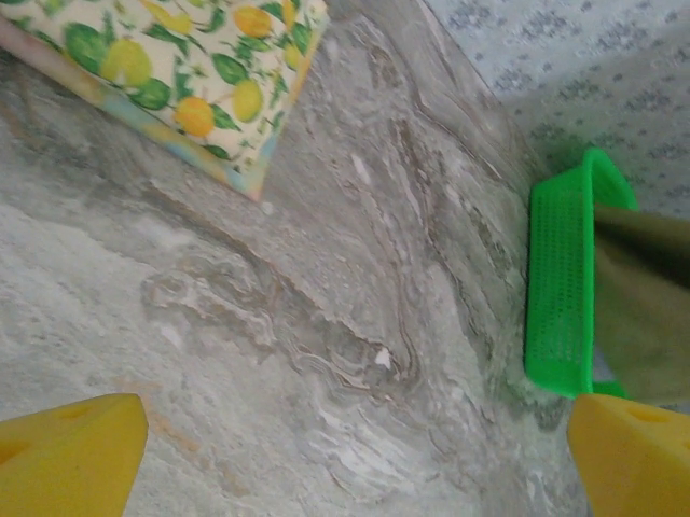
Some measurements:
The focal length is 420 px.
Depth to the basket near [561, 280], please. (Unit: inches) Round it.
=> 22 inches
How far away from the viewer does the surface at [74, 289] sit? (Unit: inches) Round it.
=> 9 inches
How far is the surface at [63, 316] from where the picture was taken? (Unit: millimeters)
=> 227 millimeters
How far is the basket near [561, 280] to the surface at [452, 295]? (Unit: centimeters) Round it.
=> 18 centimeters
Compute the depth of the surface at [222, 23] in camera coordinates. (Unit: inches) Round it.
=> 10 inches
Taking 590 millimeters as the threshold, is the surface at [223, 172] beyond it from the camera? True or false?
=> false
